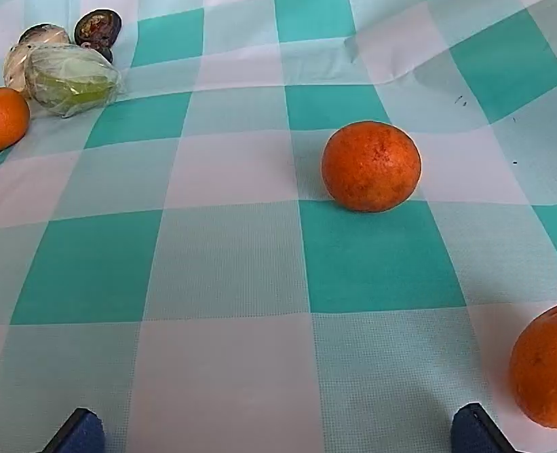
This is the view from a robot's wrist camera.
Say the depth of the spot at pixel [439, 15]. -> roughly 229 millimetres
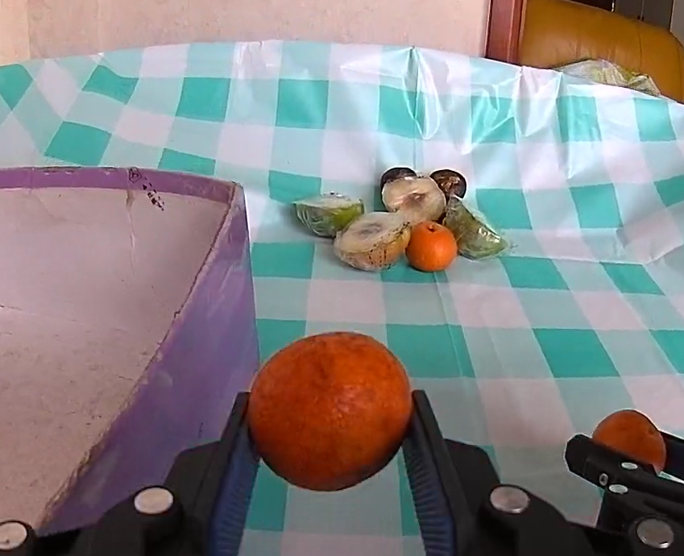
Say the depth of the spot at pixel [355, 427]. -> roughly 97 millimetres
